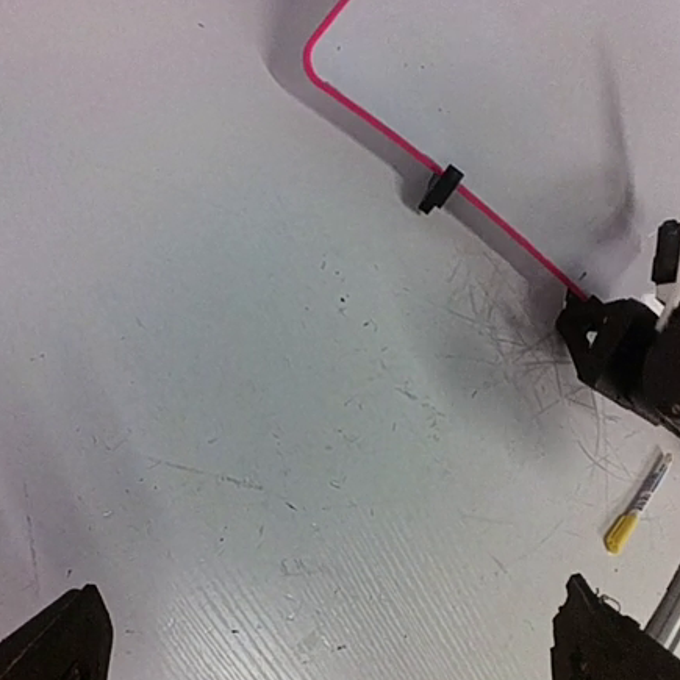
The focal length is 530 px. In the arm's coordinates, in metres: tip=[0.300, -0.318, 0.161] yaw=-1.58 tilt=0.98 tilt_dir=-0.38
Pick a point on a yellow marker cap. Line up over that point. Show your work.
Yellow marker cap: at (626, 522)
Going straight down, the gripper lands at: (171, 595)
Offset right in the picture ~ 0.345 m
Offset up in the picture ~ 0.042 m
Picture right, in the arm's axes = (cos(yaw), sin(yaw)) = (cos(-1.58), sin(-1.58)) = (-0.009, -1.000)
Picture up, in the arm's axes = (-sin(yaw), cos(yaw)) = (1.000, -0.009)
Move = offset right * picture right + offset up * picture up = 0.345 * (-0.009, -1.000) + 0.042 * (1.000, -0.009) = (0.039, -0.345) m
New position = tip + move = (0.300, -0.318) + (0.039, -0.345) = (0.339, -0.663) m
Length of the move = sqrt(0.039**2 + (-0.345)**2) = 0.347 m
Already lined up (within 0.02 m)? 0.347 >= 0.02, so no
